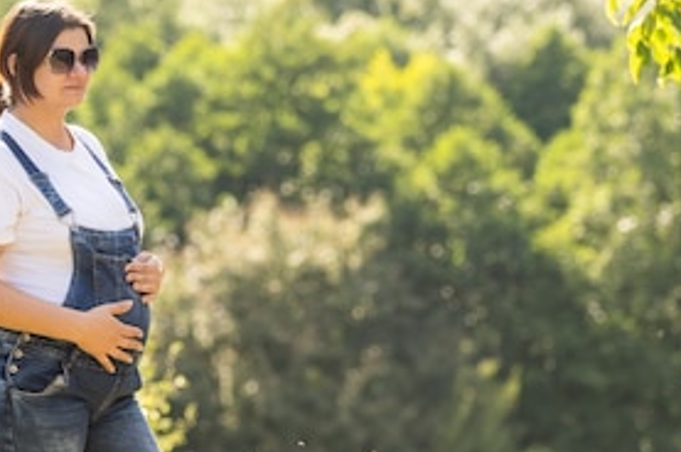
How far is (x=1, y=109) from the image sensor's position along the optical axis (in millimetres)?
9085

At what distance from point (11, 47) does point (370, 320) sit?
67.1 metres

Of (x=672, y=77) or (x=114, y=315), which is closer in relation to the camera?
(x=114, y=315)

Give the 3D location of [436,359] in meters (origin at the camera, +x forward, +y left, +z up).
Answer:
(75.00, -1.85, -2.59)

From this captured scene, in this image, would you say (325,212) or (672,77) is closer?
(672,77)

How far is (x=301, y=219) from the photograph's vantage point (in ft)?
258

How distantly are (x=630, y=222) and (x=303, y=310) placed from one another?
8265 millimetres

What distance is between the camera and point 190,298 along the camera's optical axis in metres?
73.2

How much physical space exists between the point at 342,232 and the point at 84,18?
67.7 metres

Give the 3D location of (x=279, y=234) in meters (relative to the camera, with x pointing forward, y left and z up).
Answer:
(75.07, 1.19, -0.17)

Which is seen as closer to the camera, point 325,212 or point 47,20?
point 47,20

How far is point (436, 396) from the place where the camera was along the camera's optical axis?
7429cm

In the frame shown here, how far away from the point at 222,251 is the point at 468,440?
6146mm

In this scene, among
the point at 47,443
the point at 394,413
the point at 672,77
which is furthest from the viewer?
the point at 394,413

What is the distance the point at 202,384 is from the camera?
70090 millimetres

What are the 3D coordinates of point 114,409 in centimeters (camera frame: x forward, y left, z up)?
(889, 52, -42)

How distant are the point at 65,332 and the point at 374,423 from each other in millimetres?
62686

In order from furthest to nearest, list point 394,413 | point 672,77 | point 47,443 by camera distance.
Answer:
point 394,413
point 672,77
point 47,443

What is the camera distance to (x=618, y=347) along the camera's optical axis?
78.9 meters

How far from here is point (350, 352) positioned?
7441 cm

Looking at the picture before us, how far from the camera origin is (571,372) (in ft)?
260

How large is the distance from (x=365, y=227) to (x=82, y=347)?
70313 millimetres

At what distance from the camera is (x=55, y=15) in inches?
352
